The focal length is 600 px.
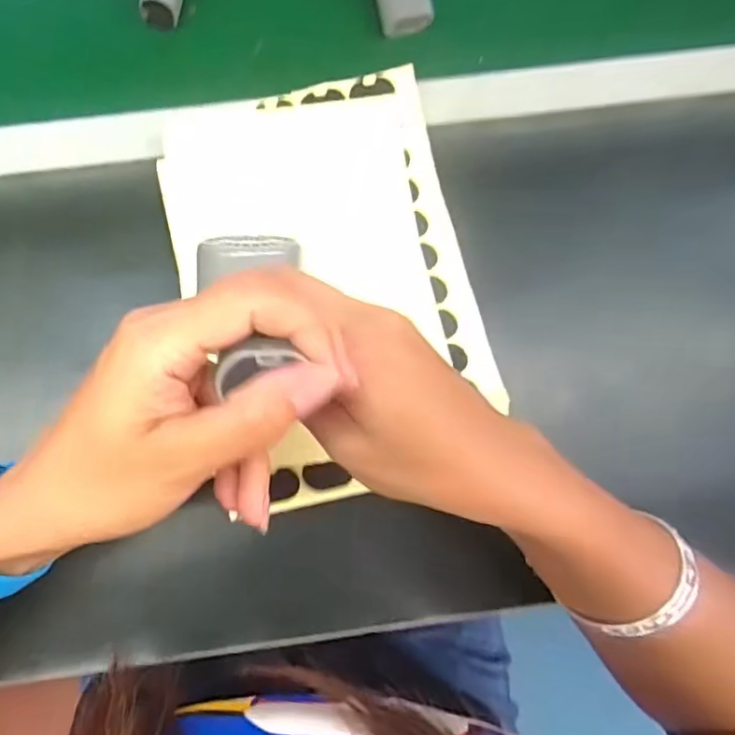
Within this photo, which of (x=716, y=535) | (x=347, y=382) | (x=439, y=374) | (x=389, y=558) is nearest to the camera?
(x=347, y=382)

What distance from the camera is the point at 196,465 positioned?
0.589 ft

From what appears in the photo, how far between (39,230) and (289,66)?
9.08 inches

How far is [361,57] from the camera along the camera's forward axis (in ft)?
1.503

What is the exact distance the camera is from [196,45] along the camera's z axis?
1.373 feet

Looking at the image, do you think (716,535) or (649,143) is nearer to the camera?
(649,143)

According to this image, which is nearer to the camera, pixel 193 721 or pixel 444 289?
pixel 193 721

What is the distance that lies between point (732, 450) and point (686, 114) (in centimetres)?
35.3

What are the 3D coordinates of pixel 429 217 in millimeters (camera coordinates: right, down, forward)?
(34, -96, 392)

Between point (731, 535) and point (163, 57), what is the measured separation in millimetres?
662

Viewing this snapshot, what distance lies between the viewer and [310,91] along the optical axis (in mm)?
374

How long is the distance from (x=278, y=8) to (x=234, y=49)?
0.139 feet

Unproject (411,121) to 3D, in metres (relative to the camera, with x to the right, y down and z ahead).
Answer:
(0.024, -0.158, 0.390)

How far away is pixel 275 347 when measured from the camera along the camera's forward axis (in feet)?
0.639

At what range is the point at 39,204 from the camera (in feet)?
1.122

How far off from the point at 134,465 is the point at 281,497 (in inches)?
7.03

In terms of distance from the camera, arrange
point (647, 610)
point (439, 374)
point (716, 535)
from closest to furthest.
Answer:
point (439, 374), point (647, 610), point (716, 535)

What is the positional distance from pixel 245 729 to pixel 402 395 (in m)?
0.156

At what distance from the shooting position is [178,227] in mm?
356

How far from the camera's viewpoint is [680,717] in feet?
1.086

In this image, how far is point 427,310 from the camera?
0.385 metres

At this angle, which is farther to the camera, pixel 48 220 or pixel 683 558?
pixel 48 220

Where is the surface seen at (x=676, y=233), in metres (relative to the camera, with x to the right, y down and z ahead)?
(0.253, -0.118, 0.581)
